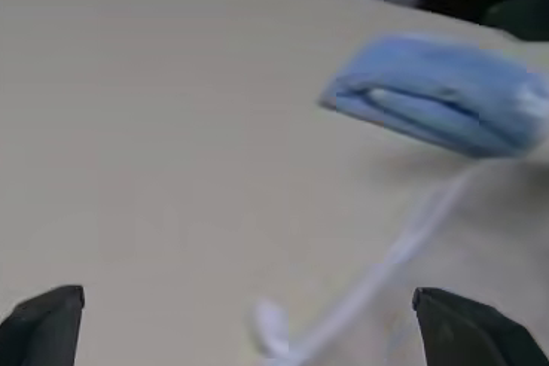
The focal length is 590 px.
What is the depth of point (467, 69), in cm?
50.5
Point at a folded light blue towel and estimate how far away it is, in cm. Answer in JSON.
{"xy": [445, 92], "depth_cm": 50.1}
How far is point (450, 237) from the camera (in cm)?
39.2
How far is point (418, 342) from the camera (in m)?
0.30
